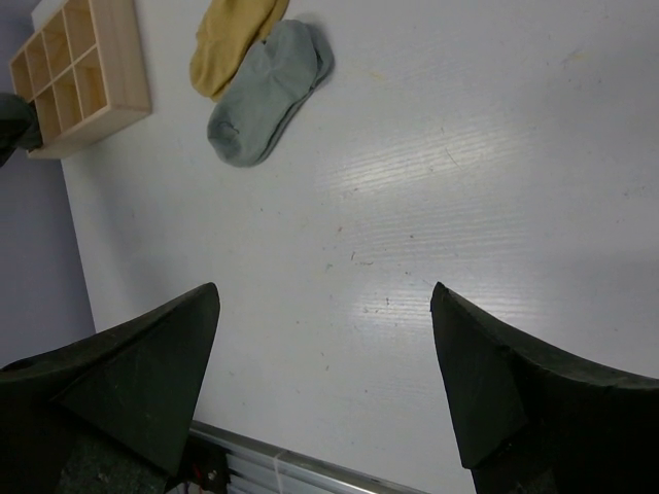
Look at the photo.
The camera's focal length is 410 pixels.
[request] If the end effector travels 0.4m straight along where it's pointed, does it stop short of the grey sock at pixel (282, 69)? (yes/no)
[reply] no
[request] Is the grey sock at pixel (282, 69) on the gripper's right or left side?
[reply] left
